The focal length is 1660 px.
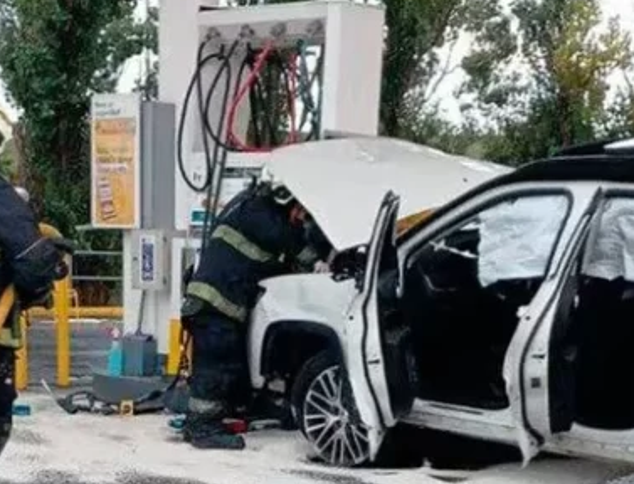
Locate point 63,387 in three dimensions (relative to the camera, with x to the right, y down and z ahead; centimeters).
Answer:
(-189, 108, 1224)

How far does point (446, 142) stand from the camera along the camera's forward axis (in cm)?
3050

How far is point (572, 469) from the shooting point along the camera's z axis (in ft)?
29.9

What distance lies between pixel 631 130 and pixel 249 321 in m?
22.6

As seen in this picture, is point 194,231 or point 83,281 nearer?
point 194,231

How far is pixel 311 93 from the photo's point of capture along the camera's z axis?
11.7 metres

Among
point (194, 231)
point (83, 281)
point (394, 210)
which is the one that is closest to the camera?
point (394, 210)

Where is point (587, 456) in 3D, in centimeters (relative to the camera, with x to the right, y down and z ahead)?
(129, 102, 791)

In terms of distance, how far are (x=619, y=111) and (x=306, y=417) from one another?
2324 centimetres

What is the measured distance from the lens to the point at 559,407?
25.5 ft

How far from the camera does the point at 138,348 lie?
11.4 metres

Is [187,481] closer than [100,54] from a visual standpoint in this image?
Yes

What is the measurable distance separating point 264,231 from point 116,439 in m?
1.55

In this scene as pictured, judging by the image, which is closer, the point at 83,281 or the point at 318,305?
the point at 318,305

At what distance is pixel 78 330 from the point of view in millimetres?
18354

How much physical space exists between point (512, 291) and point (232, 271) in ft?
6.16

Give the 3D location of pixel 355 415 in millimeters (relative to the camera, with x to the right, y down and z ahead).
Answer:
(201, 905, 8608)

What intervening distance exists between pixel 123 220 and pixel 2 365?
506 centimetres

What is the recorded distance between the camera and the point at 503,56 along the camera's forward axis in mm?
30934

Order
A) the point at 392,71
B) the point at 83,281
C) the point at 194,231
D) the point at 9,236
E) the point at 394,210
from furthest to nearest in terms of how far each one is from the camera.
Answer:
the point at 392,71
the point at 83,281
the point at 194,231
the point at 394,210
the point at 9,236

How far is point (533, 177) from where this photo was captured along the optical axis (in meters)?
8.14

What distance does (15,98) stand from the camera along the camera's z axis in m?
26.1

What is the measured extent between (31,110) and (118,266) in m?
3.36
